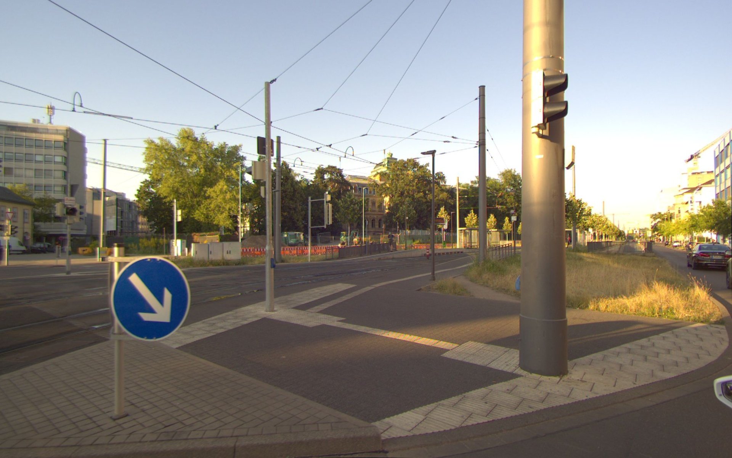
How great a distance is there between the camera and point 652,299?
823 cm

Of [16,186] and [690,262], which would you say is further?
[16,186]

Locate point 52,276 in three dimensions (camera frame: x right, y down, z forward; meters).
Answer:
(-12.23, 1.67, 14.53)

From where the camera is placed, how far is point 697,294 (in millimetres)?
9227

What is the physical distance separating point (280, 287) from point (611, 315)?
7.96m

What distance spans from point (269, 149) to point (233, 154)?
68003 mm

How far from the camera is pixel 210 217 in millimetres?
69231

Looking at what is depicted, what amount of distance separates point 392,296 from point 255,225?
71.1m

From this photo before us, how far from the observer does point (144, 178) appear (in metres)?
73.8

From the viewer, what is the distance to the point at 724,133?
193ft

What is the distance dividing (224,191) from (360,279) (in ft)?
188

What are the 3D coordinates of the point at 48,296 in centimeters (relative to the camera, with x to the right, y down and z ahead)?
(-808, 158, 949)

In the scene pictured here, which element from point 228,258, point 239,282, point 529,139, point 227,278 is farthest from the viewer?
point 228,258

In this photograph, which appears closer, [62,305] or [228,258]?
[62,305]

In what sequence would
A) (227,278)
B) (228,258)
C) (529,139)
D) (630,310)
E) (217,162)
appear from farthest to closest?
1. (217,162)
2. (228,258)
3. (227,278)
4. (630,310)
5. (529,139)

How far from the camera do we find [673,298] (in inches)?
334

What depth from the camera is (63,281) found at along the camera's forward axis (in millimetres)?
12588

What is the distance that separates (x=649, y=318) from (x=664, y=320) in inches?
8.6

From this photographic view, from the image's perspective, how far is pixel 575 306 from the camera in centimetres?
817

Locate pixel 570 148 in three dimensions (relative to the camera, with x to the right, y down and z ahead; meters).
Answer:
(2.30, -0.92, 4.30)

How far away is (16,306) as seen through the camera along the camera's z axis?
25.9ft

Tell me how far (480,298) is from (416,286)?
86.6 inches

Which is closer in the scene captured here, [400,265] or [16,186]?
[400,265]
